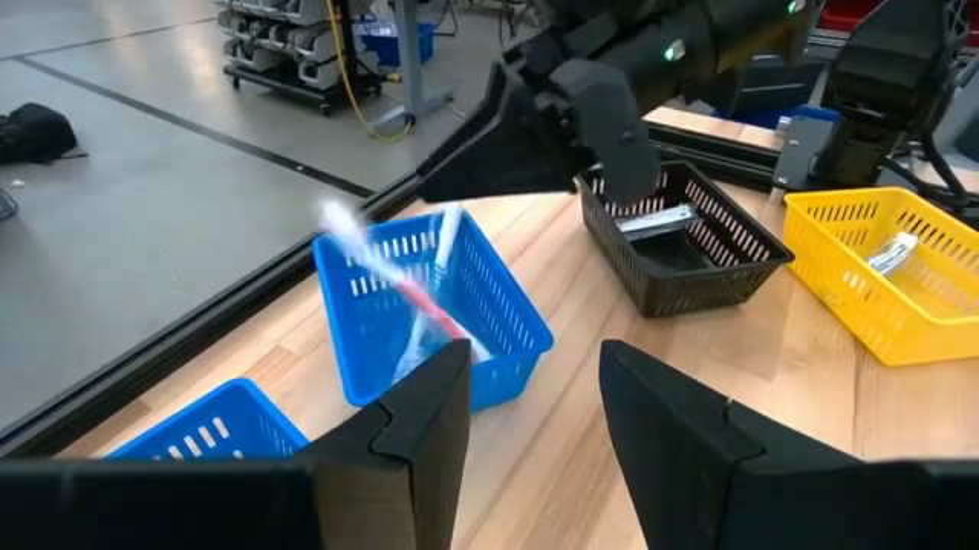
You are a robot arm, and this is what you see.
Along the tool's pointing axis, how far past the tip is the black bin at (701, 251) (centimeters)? 31.5 cm
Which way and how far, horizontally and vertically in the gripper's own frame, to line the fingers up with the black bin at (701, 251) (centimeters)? 16.9 cm right; 6.7 cm down
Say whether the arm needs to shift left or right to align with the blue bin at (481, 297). left
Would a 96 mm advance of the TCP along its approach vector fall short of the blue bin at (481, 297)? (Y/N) Y
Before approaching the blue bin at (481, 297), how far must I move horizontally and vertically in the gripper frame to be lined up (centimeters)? 2.0 cm left; 7.5 cm down
